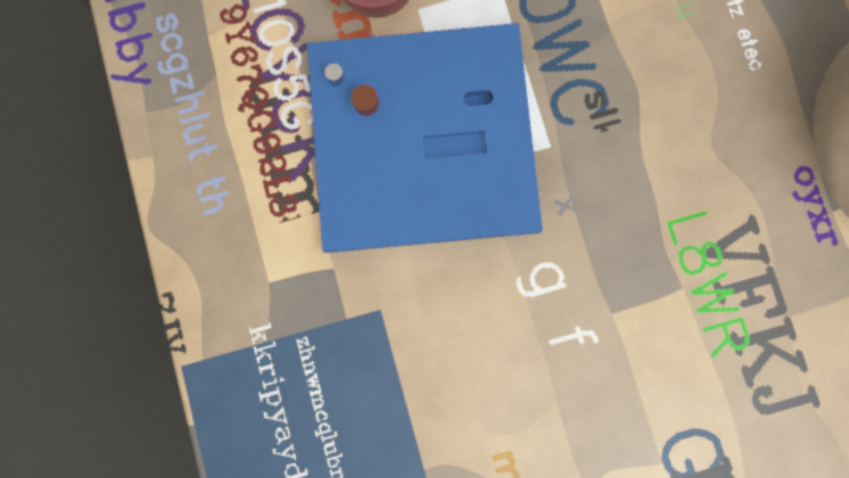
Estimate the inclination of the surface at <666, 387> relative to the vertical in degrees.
approx. 90 deg

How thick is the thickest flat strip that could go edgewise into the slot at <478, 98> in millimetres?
approx. 8 mm

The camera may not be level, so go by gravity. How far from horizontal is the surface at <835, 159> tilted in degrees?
approx. 89 deg

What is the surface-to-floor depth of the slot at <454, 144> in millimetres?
approx. 4 mm

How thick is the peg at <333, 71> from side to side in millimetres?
approx. 9 mm

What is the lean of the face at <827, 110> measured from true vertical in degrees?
approx. 1 deg

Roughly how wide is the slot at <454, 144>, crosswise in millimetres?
approx. 12 mm

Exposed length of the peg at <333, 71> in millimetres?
approx. 8 mm

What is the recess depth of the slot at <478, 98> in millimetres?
approx. 7 mm

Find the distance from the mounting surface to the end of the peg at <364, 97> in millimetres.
approx. 9 mm

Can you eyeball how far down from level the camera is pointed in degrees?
approx. 83 deg

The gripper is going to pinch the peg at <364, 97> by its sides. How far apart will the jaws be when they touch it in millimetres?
approx. 13 mm

